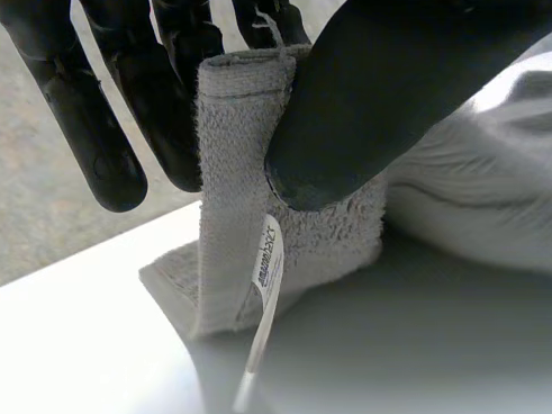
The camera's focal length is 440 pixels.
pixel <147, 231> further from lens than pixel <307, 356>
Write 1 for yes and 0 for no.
1
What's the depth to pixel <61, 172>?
Approximately 55.5 cm.
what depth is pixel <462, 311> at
Approximately 25.1 cm.
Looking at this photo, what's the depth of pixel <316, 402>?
Approximately 22.0 cm.
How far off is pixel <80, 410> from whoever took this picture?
Approximately 26.8 cm.
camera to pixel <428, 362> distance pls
Approximately 22.4 cm.
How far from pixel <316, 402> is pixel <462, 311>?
Approximately 9.7 cm.
